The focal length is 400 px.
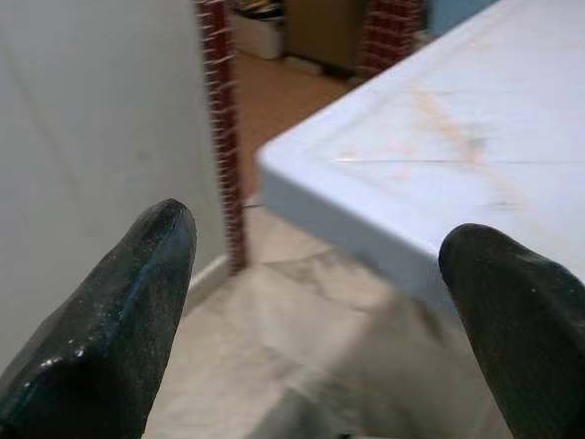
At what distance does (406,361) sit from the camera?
91.1 centimetres

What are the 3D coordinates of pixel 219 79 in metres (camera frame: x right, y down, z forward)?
(-0.140, -0.267, 0.761)

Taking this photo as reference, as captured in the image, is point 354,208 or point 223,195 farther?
point 223,195

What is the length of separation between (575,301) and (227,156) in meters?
0.823

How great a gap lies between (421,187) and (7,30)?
21.41 inches

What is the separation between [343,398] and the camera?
85.5 cm

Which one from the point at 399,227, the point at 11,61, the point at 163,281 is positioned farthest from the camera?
the point at 11,61

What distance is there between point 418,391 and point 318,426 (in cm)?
22.4

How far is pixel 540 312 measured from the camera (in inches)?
2.68

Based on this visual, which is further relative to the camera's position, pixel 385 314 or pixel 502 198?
pixel 385 314

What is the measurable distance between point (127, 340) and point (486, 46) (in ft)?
1.465

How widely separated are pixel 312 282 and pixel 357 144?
2.749 ft

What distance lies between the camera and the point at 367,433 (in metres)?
0.809

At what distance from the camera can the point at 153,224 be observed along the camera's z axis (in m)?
0.082

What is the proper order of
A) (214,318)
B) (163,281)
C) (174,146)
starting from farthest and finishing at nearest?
(214,318) > (174,146) > (163,281)

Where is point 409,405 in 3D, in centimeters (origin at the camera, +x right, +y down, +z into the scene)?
(24.0, 38.4, 84.3)

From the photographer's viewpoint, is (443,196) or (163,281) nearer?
(163,281)

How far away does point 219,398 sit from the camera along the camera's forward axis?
0.850 meters

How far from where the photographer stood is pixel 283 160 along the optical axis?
234 millimetres

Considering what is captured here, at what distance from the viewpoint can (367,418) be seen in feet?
2.716

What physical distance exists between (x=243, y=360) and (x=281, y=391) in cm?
10.8

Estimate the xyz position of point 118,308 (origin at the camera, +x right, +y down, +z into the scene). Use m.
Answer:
(-0.026, 0.013, 0.061)

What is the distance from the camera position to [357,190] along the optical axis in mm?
215
